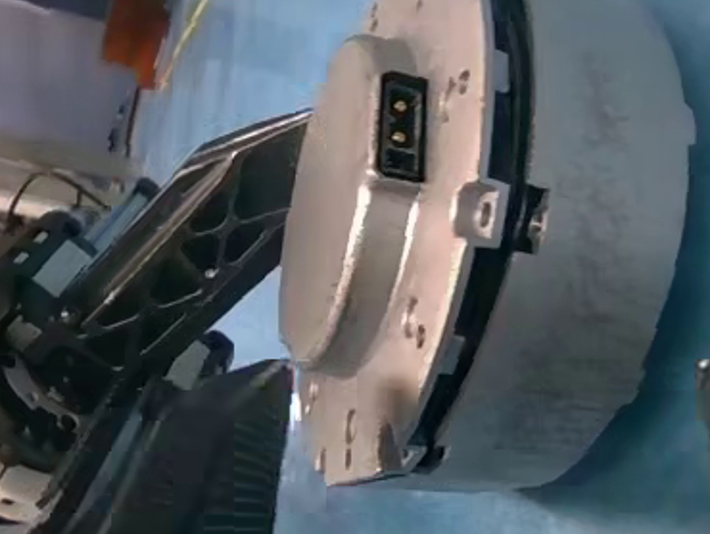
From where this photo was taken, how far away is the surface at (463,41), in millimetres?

Maybe 111 mm.

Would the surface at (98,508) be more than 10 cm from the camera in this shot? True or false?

False.

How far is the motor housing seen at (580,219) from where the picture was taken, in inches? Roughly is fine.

4 in, roughly.

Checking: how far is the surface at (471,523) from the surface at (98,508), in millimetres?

Somewhere around 123 mm.

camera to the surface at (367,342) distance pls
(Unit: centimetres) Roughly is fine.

Depth: 12 cm.

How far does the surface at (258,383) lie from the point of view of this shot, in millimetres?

That's 94 mm.

